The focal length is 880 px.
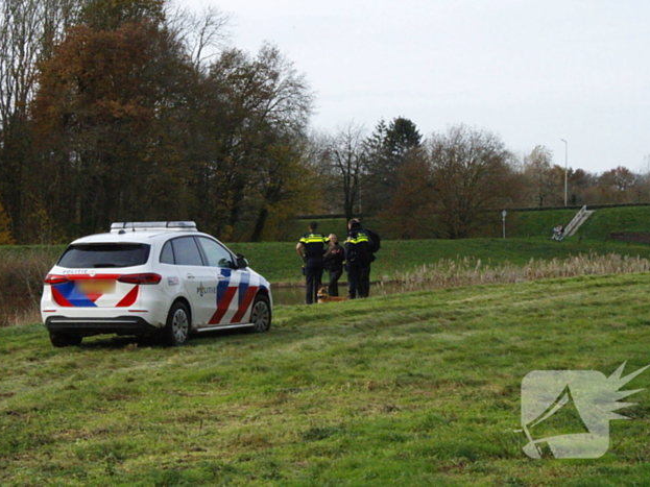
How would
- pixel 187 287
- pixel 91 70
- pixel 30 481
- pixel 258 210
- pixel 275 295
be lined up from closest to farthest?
1. pixel 30 481
2. pixel 187 287
3. pixel 275 295
4. pixel 91 70
5. pixel 258 210

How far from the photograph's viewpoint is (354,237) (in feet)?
64.8

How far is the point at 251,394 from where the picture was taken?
26.4 ft

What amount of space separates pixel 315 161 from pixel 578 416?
71912mm

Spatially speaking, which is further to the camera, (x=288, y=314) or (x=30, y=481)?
(x=288, y=314)

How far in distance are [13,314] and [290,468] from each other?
49.1 feet

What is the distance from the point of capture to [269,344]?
1178 cm

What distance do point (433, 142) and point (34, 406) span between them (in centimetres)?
5896

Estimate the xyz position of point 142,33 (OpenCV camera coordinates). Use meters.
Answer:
(-9.03, -10.37, 43.41)

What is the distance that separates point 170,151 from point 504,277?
25.1m

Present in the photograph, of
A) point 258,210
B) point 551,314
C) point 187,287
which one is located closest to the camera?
point 187,287

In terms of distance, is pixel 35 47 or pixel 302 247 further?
pixel 35 47

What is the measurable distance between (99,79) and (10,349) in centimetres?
3444

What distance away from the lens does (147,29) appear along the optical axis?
44.5 m

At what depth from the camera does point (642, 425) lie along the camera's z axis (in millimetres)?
6296

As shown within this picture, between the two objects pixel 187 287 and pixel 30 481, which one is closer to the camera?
pixel 30 481

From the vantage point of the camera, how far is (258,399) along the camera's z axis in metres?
7.80

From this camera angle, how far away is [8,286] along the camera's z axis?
23648mm

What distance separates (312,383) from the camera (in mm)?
8554

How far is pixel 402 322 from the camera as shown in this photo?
14.1m

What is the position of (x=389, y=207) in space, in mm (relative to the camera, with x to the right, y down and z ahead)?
(5043, -2847, 68534)

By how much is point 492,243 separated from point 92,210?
22844 millimetres

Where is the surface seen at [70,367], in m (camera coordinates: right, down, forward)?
(-2.87, 1.40, 9.90)
